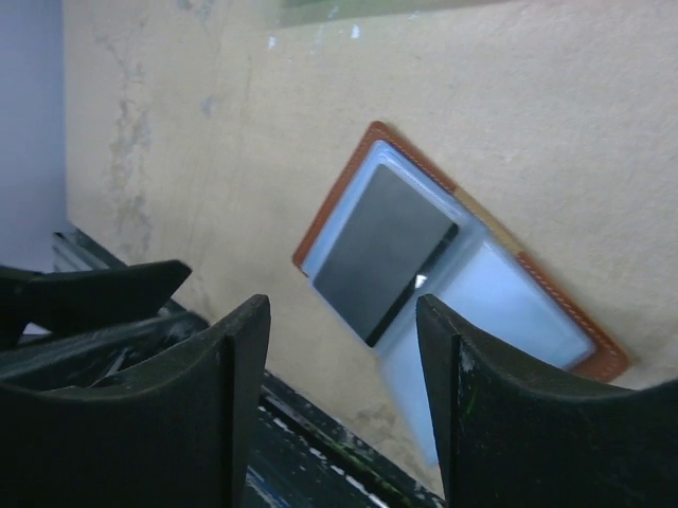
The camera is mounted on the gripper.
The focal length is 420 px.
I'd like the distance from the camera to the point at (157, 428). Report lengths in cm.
6.2 cm

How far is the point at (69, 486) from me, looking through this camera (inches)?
1.9 in

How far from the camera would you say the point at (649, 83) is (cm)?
14.5 cm

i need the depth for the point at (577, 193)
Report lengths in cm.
16.4 cm

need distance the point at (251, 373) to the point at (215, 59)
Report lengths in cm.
27.3 cm

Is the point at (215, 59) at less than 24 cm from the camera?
no

